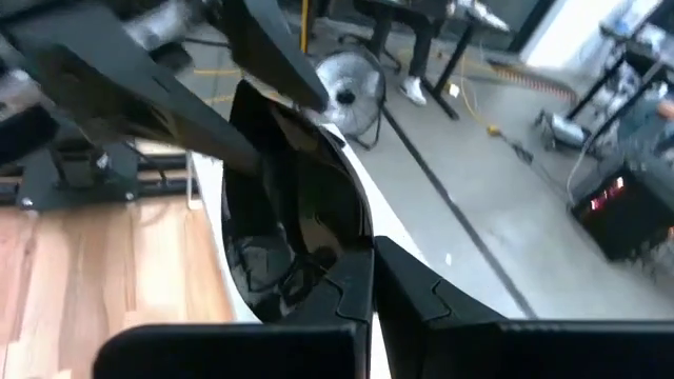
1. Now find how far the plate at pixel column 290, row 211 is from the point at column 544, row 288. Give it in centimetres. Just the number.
213.9
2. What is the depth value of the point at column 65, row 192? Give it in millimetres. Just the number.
443
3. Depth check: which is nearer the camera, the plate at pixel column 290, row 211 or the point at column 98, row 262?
plate at pixel column 290, row 211
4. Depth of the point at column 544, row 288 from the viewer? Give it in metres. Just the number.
1.869
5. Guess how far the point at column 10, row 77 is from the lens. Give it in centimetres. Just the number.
12.4
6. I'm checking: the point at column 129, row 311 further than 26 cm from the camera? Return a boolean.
True
